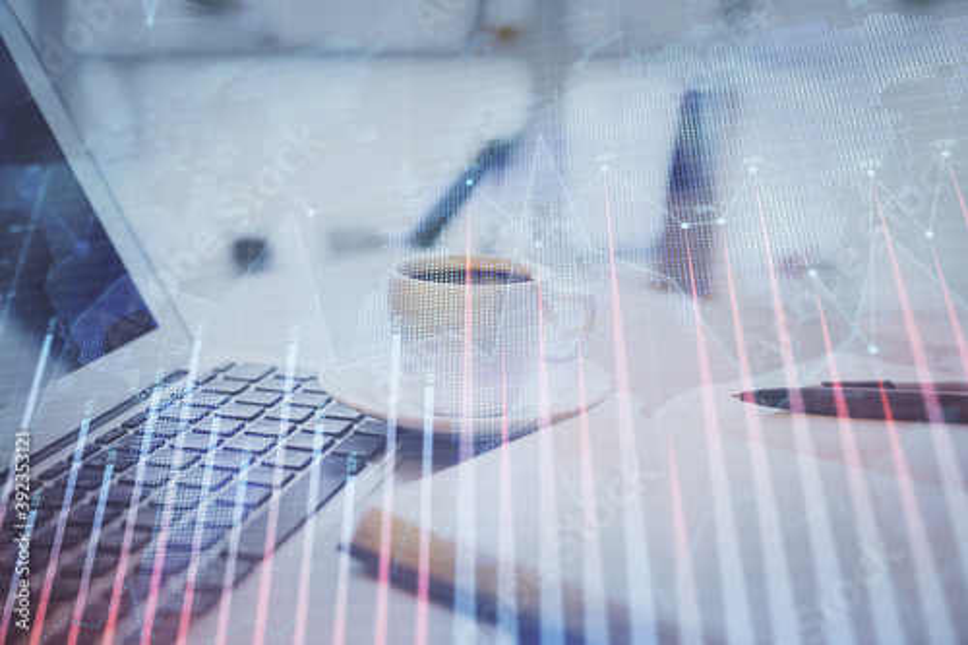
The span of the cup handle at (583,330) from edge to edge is 25 mm.
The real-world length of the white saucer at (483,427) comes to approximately 148 mm.
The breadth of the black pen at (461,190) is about 13 mm.
